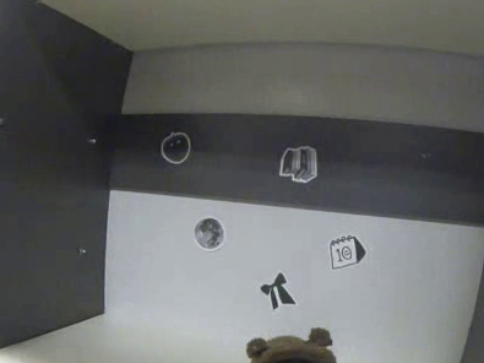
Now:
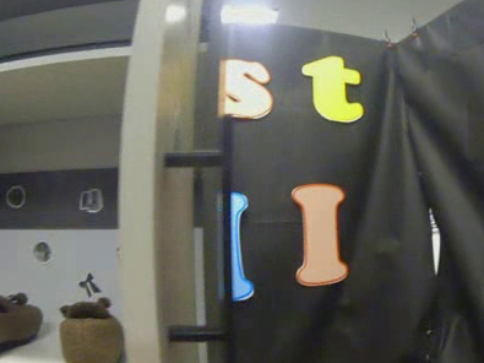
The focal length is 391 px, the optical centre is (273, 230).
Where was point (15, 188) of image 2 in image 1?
[176, 135]
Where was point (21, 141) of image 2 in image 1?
[191, 71]
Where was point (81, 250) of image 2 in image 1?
[274, 237]
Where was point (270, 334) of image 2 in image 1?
hidden
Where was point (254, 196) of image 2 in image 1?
hidden
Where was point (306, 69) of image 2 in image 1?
out of view
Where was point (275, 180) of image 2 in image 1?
out of view
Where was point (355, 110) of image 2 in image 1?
out of view
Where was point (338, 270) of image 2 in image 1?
out of view
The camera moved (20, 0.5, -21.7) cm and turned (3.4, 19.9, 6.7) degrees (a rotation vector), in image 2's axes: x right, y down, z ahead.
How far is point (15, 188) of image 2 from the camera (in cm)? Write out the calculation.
In image 1: (176, 135)
Lens distortion: too large to triangulate
Estimated depth ≈ 64.0 cm
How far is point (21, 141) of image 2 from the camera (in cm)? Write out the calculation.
In image 1: (191, 71)
Lens distortion: too large to triangulate
Estimated depth ≈ 63.9 cm
